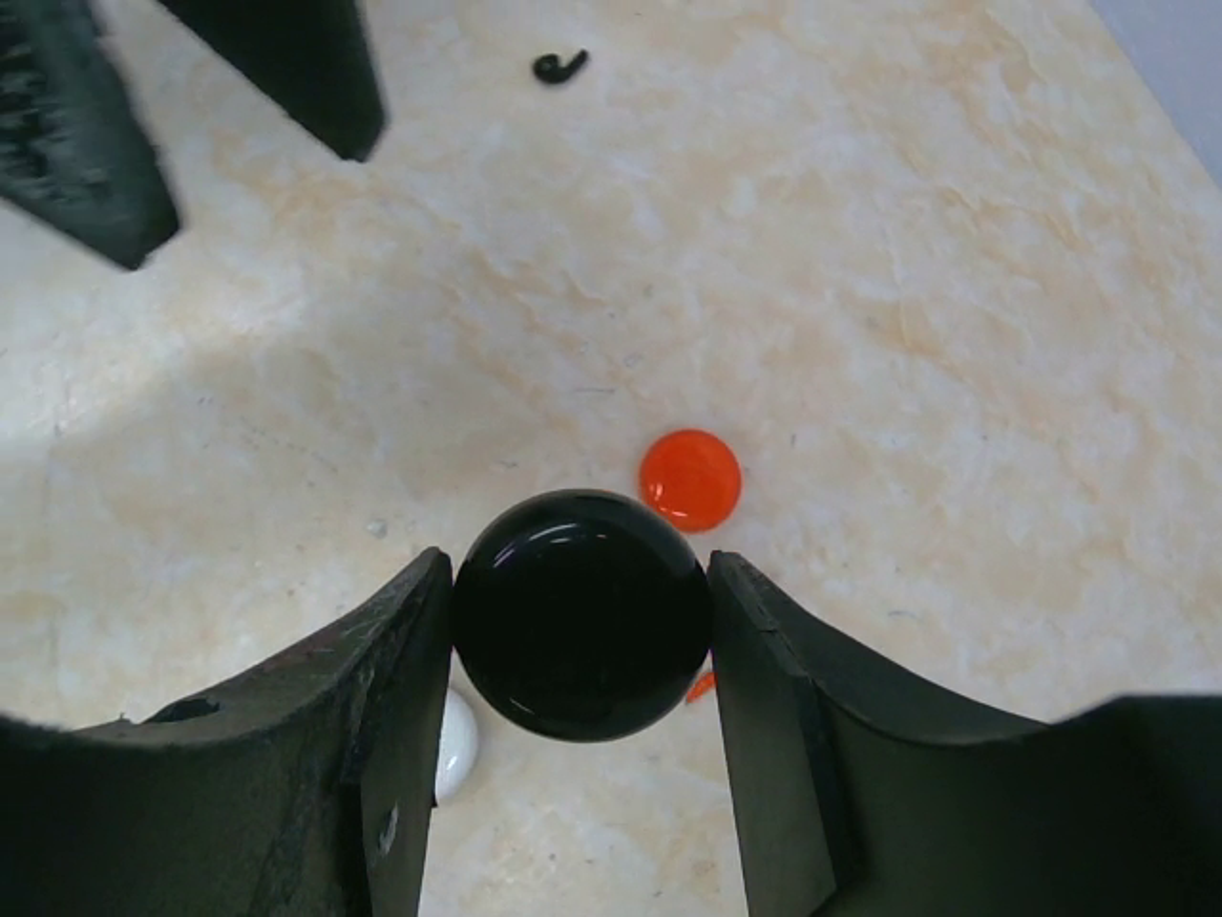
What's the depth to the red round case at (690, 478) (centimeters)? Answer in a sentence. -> The camera sees the red round case at (690, 478) at a depth of 34.7 centimeters.
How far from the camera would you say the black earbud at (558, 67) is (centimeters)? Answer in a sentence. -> The black earbud at (558, 67) is at a depth of 38.9 centimeters.
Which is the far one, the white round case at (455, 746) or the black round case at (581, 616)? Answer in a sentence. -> For the white round case at (455, 746) versus the black round case at (581, 616), the deeper object is the white round case.
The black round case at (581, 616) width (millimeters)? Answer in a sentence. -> From the image, the width of the black round case at (581, 616) is estimated at 46 millimeters.
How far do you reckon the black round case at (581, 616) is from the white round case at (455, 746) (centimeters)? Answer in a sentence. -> Going straight from the black round case at (581, 616) to the white round case at (455, 746) covers 20.7 centimeters.
